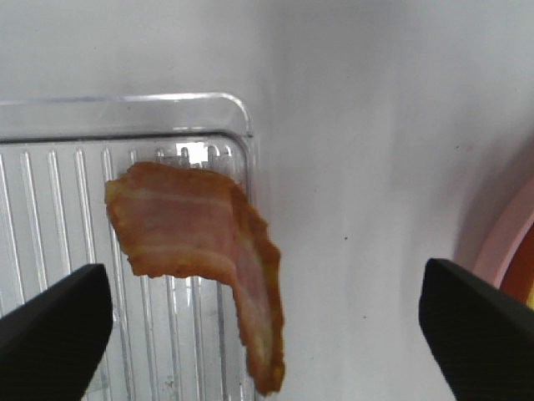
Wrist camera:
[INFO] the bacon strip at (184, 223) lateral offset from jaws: 0.03 m left.
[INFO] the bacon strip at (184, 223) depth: 0.17 m.
